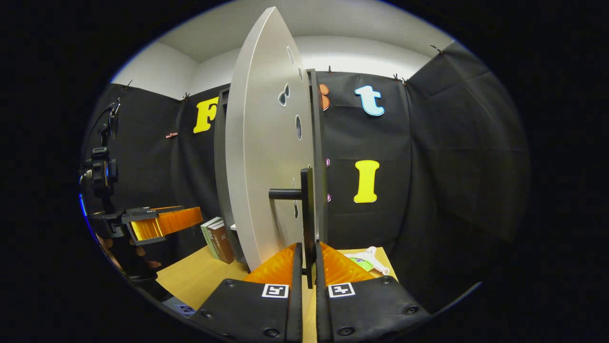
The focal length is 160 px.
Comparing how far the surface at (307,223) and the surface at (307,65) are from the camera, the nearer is the surface at (307,223).
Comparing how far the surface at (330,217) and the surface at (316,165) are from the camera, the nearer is the surface at (316,165).
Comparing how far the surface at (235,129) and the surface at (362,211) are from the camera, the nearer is the surface at (235,129).
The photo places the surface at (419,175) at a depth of 75cm.
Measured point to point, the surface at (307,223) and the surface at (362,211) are 88cm apart.
